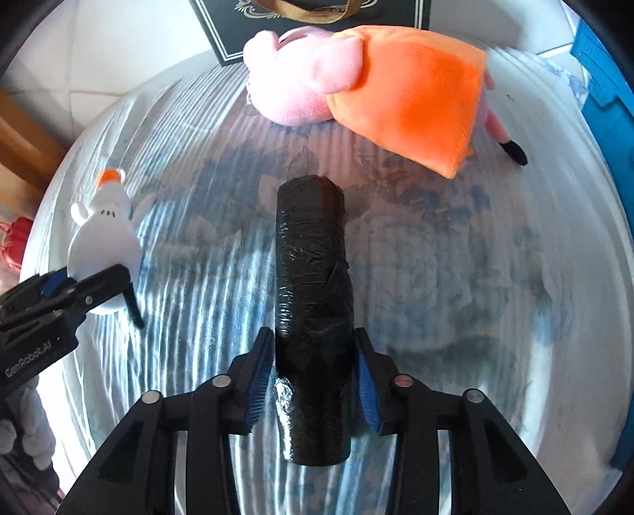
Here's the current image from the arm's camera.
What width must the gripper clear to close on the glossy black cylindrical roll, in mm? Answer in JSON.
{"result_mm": 37}

